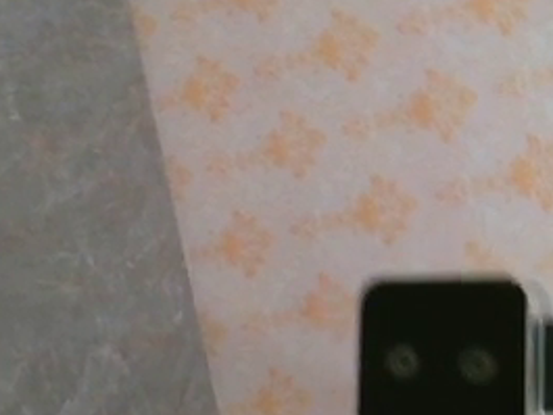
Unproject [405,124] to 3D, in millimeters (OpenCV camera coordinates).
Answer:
(104, -67, 698)

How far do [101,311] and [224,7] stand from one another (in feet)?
1.106

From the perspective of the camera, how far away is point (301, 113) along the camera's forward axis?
0.719 m

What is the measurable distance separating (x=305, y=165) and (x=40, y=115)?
0.278 meters

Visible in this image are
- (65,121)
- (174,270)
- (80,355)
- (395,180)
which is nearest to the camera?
(80,355)

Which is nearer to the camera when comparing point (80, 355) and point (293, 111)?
point (80, 355)

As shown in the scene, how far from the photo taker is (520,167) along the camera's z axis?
0.676m

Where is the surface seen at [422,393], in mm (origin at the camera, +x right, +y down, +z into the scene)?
(34, 44, 197)

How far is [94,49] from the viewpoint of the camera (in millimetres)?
600

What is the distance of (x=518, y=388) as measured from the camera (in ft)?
0.616

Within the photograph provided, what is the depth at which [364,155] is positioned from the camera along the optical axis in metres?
0.706

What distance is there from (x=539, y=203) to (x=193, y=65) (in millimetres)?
314

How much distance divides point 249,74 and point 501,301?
560 millimetres

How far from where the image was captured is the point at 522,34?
679mm

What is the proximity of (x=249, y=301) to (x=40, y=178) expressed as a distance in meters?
0.289

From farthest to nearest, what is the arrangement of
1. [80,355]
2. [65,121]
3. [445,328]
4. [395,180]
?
[395,180], [65,121], [80,355], [445,328]

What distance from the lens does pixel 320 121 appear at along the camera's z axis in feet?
2.348

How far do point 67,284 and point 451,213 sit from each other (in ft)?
1.117

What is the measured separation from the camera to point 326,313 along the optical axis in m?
0.707

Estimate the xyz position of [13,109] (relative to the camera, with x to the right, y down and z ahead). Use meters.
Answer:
(-0.152, -0.057, 0.468)

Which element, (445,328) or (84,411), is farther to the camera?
(84,411)

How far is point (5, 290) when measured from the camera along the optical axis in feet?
1.350
